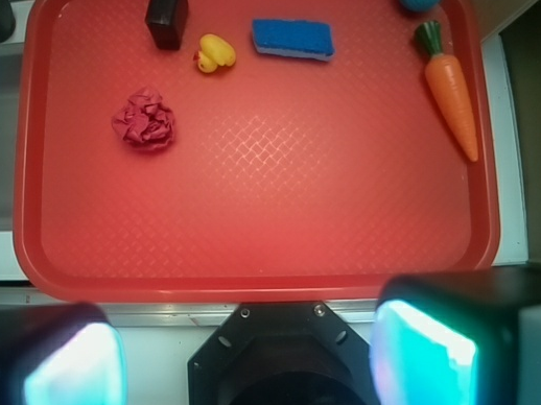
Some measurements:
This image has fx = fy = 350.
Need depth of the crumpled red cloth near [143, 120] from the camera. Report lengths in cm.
It's 25.3 cm away.
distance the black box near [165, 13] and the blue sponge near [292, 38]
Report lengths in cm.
That's roughly 10.6 cm.
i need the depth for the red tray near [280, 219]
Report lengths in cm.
Close to 29.4 cm.
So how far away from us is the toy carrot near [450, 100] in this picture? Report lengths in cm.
Around 29.9 cm.
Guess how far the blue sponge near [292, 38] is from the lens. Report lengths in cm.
I'd estimate 29.1 cm.
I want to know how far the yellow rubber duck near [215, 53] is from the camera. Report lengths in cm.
About 28.0 cm.
